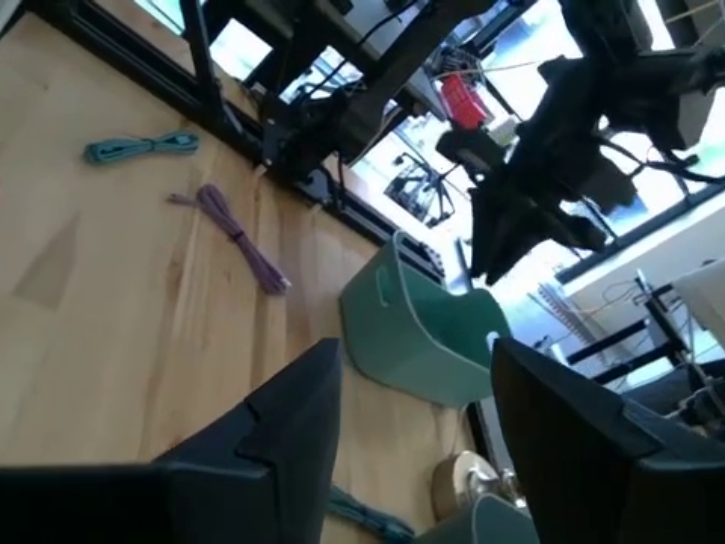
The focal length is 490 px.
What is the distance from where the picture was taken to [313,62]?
99.7cm

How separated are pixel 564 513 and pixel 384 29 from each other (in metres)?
1.21

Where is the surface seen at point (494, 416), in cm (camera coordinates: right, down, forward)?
(21.6, 23.5, 78.7)

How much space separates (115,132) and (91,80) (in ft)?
0.24

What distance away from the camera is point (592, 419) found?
67mm

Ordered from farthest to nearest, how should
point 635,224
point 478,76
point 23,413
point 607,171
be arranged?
point 635,224 → point 478,76 → point 607,171 → point 23,413

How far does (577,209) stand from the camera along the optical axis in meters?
0.43

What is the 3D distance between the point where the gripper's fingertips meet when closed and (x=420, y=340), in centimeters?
46.1

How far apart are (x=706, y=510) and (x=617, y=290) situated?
14.991 ft

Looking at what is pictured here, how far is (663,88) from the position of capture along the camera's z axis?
35.2 cm

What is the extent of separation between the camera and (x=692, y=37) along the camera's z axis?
335.4 cm

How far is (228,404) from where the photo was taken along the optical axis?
0.46 metres

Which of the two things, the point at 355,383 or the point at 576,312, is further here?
the point at 576,312

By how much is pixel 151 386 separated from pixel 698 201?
196.61 inches

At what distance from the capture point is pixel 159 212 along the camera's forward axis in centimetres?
52.2

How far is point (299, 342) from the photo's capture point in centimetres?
57.8

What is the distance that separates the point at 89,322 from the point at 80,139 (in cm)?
20.8

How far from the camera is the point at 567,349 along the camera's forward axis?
383.8cm

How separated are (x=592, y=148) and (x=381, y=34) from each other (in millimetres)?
839

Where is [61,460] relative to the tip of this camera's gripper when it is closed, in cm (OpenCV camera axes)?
(-21.7, 10.8, 22.3)

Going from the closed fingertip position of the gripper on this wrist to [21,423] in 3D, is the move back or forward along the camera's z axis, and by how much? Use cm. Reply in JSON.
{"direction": "forward", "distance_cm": 21.8}

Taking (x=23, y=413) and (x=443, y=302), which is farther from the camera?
(x=443, y=302)

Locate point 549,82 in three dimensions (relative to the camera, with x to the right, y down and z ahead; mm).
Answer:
(165, -168, 424)

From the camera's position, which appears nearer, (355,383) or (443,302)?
(355,383)

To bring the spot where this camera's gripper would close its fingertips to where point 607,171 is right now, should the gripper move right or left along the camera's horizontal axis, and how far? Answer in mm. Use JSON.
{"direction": "right", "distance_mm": 176}

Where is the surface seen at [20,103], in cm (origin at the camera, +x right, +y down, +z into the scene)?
(-32.2, -15.9, 46.6)

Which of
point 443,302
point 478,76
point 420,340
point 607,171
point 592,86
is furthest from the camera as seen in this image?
point 478,76
